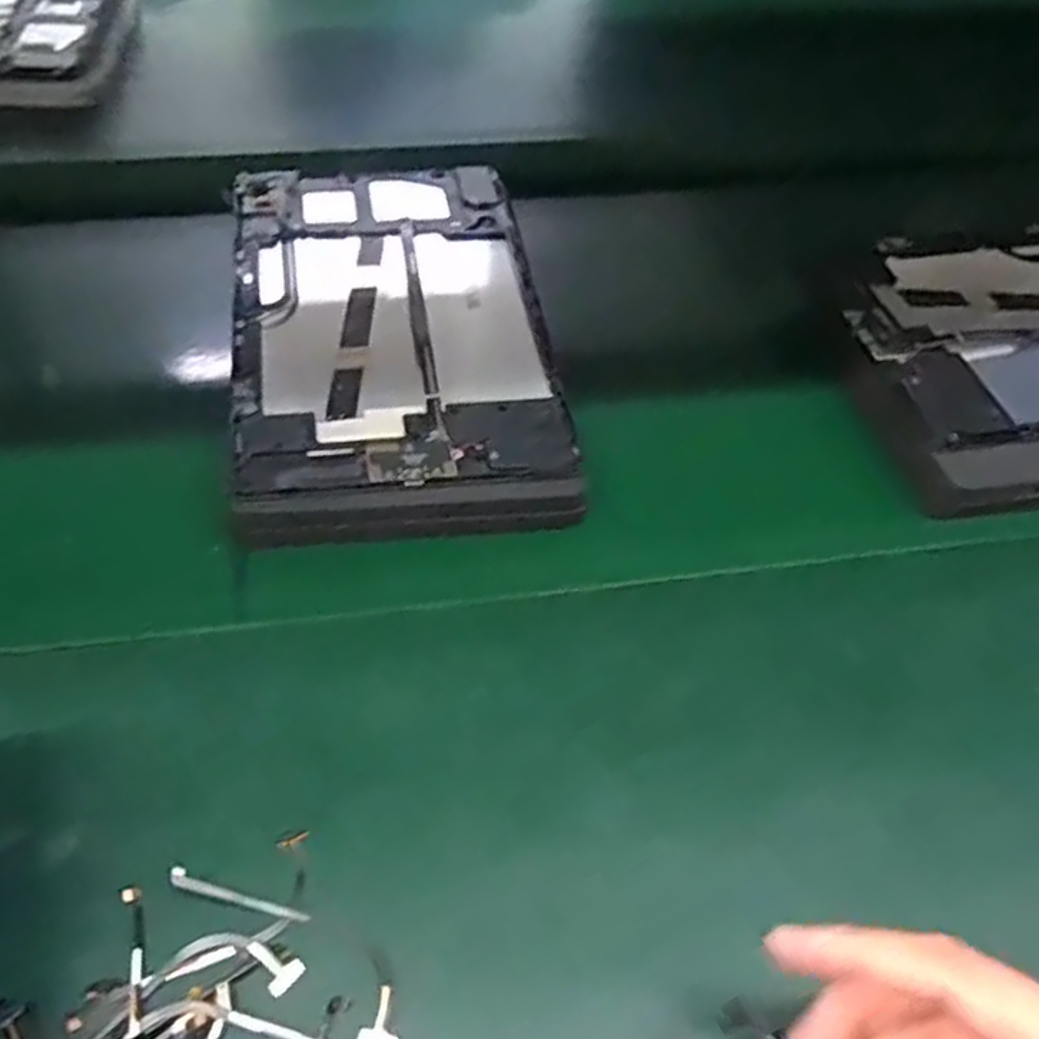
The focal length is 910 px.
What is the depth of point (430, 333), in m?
0.451
